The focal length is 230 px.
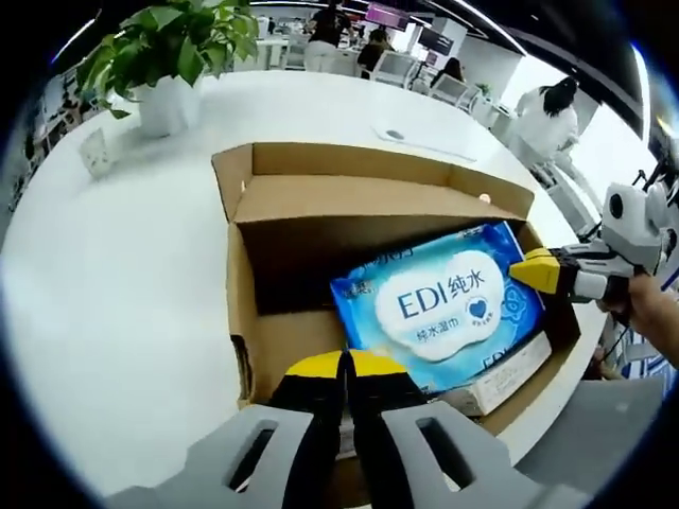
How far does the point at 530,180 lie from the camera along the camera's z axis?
1.920ft

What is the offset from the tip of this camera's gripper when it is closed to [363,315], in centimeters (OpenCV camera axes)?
(1.4, -0.7, 2.6)

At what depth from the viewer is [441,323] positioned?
0.454ft

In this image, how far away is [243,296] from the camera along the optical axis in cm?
10.3

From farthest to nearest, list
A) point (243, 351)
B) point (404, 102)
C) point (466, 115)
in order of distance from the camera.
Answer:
point (466, 115) > point (404, 102) > point (243, 351)

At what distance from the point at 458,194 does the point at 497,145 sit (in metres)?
0.708

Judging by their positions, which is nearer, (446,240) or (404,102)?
(446,240)

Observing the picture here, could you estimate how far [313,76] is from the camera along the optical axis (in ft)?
2.071

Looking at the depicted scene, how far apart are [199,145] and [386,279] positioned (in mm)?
361

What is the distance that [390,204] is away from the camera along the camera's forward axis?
0.165 metres

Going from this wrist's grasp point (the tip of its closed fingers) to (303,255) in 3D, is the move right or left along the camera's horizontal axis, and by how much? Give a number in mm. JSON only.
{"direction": "left", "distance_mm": 26}

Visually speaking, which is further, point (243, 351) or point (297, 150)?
point (297, 150)

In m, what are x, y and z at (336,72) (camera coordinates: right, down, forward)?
(-0.126, -2.229, 2.128)

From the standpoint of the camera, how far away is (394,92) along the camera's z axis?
694mm

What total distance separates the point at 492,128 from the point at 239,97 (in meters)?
5.120

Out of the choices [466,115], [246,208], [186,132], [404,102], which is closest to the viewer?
[246,208]

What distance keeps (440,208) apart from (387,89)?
2.654ft

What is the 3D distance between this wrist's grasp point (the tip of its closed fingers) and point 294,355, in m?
0.061

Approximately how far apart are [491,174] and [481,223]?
418mm

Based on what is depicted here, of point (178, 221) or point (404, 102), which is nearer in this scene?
point (178, 221)

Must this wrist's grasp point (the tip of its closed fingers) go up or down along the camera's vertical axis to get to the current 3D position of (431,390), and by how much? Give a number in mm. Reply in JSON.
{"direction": "down", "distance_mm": 48}

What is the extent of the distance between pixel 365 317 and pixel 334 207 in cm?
7.7

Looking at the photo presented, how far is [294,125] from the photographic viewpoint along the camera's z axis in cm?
36.3

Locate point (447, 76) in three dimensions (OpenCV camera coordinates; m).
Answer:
(1.287, -2.256, 2.009)

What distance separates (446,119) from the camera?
0.647 meters

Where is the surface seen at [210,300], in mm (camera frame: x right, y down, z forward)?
(-121, 43, 170)

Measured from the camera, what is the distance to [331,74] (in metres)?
0.694
